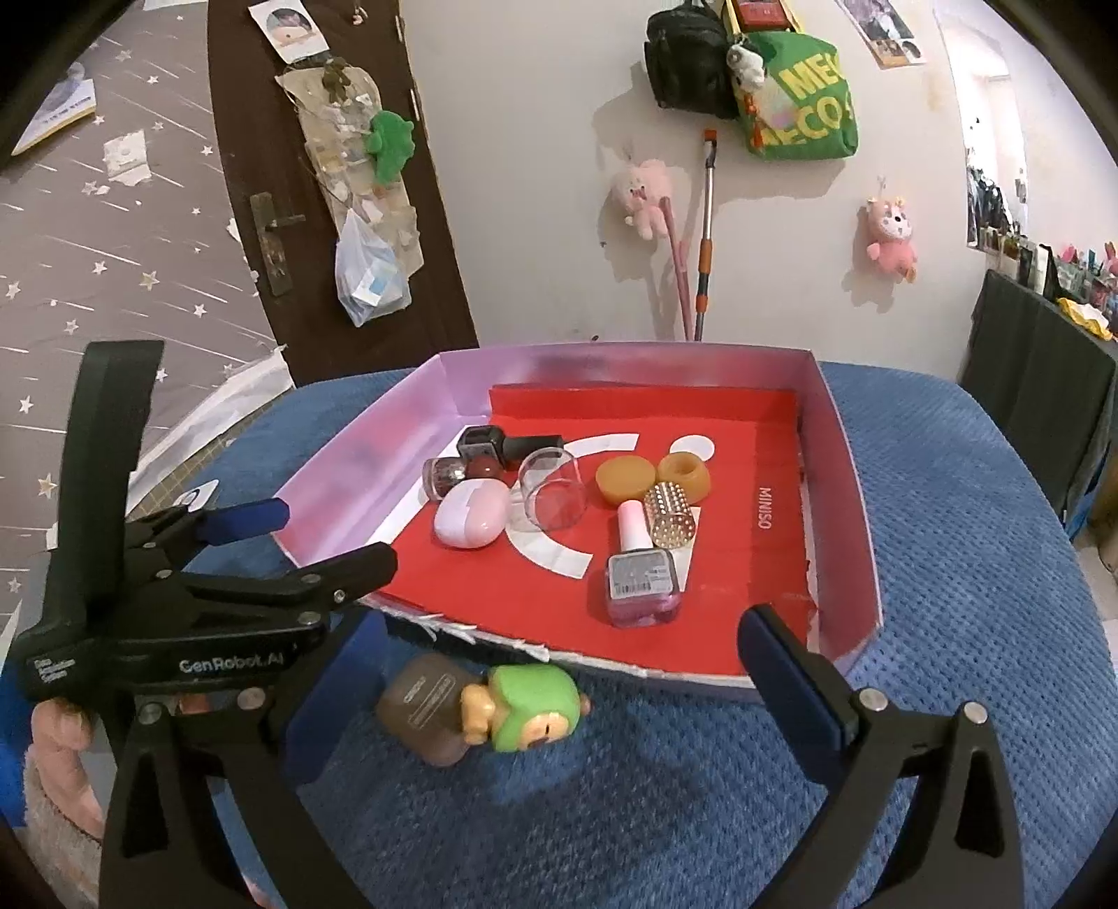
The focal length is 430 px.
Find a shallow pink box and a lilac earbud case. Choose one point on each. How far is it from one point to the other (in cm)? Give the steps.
Shallow pink box: pixel (857, 558), depth ≈ 13.7 cm
Lilac earbud case: pixel (472, 524), depth ≈ 25.1 cm
Gap in the image plane ≈ 16.8 cm
Depth gap = 25.1 − 13.7 = 11.4 cm
Straight-line distance = √(gap in the image plane² + depth gap²) = √(16.8² + 11.4²) = 20.3 cm
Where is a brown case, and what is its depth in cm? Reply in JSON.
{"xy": [425, 706], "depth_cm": 16.7}
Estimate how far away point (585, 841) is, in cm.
12.4
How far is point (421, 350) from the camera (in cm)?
127.1
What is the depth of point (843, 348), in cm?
112.5
